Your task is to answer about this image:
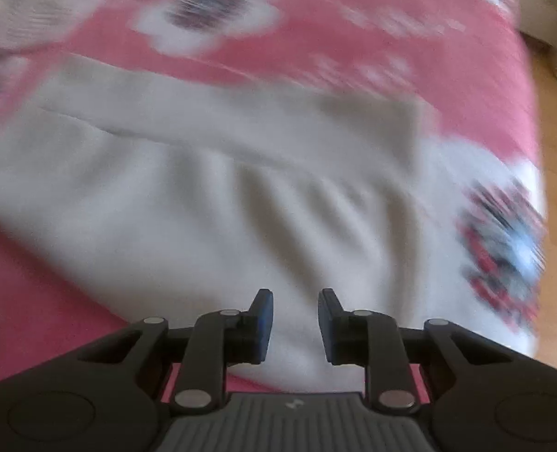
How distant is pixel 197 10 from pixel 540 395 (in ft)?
1.845

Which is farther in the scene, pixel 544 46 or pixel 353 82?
pixel 544 46

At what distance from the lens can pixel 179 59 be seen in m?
0.379

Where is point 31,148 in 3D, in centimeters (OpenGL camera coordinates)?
(-27.0, 8.2, -29.9)

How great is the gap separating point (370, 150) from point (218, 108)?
0.430 feet

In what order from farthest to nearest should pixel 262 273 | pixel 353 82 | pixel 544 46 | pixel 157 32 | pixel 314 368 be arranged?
pixel 544 46, pixel 157 32, pixel 353 82, pixel 262 273, pixel 314 368

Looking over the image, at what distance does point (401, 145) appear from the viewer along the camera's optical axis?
24.5 cm

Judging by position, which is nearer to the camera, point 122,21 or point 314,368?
point 314,368

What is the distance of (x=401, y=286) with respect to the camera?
20.2 cm

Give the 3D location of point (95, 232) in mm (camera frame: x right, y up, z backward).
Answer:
(-144, -5, -246)

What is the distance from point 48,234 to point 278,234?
0.194 m

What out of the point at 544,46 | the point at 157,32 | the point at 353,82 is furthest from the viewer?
the point at 544,46

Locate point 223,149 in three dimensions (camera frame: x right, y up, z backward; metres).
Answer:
(-0.043, 0.059, -0.262)

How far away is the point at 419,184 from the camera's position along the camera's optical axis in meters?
0.226

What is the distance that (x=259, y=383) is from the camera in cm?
19.0

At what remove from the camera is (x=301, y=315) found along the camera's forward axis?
0.673 feet

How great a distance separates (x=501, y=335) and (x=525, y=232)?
0.094 meters

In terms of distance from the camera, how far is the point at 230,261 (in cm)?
22.8

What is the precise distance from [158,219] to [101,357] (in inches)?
7.38

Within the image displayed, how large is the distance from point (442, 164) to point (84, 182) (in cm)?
30.7

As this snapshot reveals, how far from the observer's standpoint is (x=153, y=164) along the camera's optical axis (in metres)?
0.262

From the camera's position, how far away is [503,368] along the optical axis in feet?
0.190
